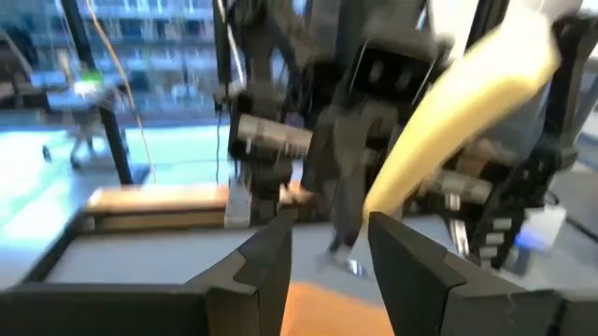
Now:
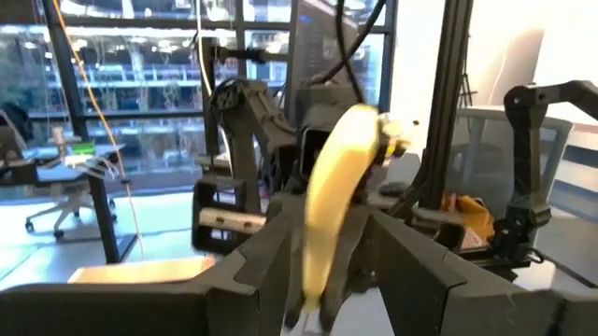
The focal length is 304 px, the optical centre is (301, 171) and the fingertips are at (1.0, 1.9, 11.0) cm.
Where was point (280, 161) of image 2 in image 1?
[315, 75]
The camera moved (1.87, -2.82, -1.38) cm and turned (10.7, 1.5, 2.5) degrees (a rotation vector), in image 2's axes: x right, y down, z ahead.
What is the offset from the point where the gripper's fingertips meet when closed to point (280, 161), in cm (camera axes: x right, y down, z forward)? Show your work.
Same point in image 1: (315, 75)
Lens distortion: small
With the camera's turn undone = (315, 75) rotated by (-10.7, -1.5, -2.5) degrees = (304, 134)
Shift in y = 134 - 161 = -27 px
Pixels from centre = 134 - 171 = -37 px
Depth = (focal length * move down - pixels from centre * move ahead) / shift = (304 * (-2.82) - (-37) * (-1.38)) / (-27) = (-857.28 - 51.06) / (-27) = -908.34 / (-27) = 33.6 cm
Right of the camera = (x - centre x) * depth / focal length = (280 - 301) * 33.6 / 304 = -2.3 cm
Down from the camera = (y - centre y) * depth / focal length = (161 - 171) * 33.6 / 304 = -1.1 cm
Offset = (right, down, depth) - fingertips = (-2.3, -1.1, 33.6) - (1.0, 1.9, 11.0) = (-3.3, -3.0, 22.6) cm
Is that point where the fingertips would close? no
